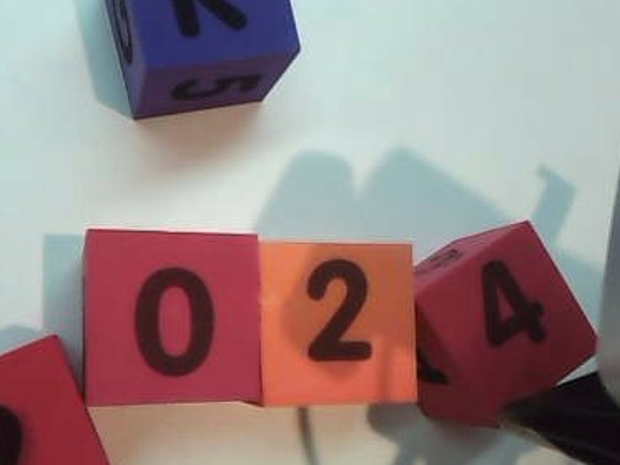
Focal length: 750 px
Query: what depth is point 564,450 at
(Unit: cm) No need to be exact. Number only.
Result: 23
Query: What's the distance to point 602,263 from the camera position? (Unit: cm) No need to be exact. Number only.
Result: 32
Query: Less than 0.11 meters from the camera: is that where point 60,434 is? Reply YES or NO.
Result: NO.
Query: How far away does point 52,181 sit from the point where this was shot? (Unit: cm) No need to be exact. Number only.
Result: 26
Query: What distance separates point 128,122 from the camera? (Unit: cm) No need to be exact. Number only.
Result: 27
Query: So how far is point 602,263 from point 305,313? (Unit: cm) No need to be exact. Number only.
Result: 16
